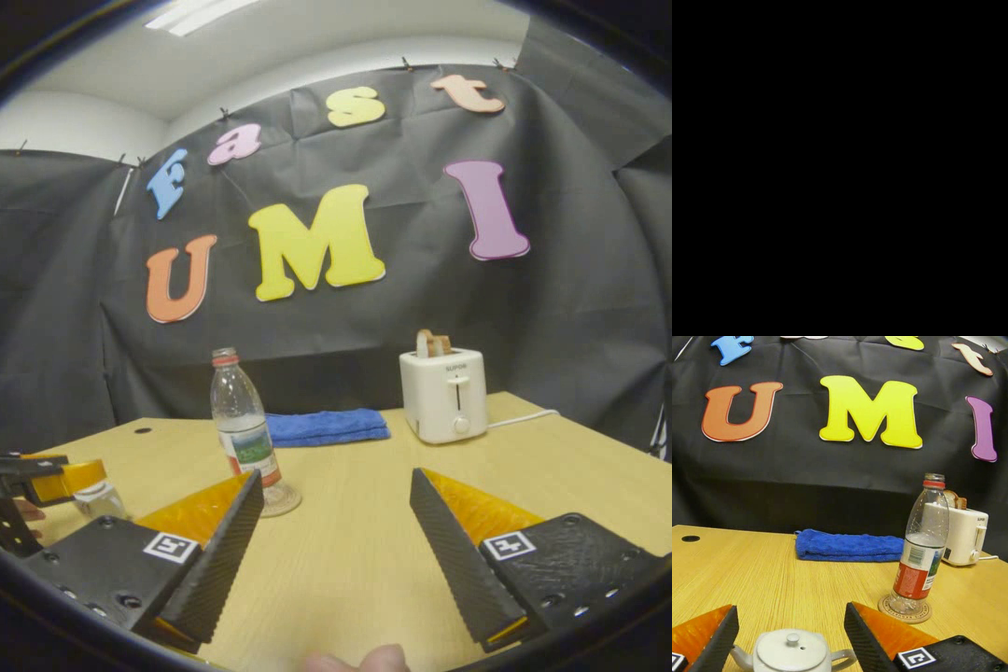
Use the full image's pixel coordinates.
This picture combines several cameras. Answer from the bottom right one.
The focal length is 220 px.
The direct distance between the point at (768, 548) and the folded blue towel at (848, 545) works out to 21 centimeters.
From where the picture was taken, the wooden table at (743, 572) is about 35 centimeters away.
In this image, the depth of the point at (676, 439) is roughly 61 centimeters.
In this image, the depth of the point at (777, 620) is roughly 22 centimeters.
